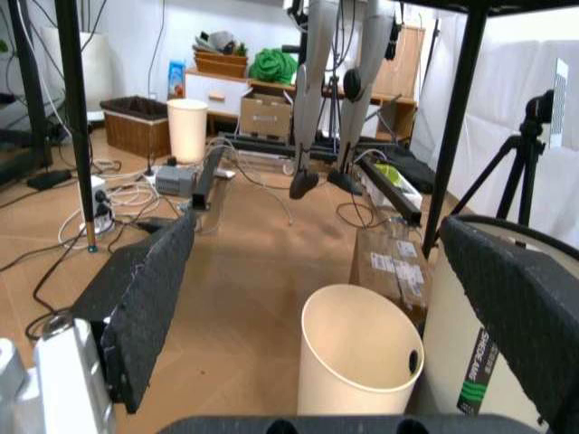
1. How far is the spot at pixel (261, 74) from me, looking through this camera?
It's roughly 221.3 centimetres from the lens.
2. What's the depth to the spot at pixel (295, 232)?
Its depth is about 139.8 centimetres.
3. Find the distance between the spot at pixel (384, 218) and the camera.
It's 163.3 centimetres away.
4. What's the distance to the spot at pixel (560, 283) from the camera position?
Somewhere near 7.6 centimetres.
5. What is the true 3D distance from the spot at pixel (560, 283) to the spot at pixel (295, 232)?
132.3 centimetres or so.
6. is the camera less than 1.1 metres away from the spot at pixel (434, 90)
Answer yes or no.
No
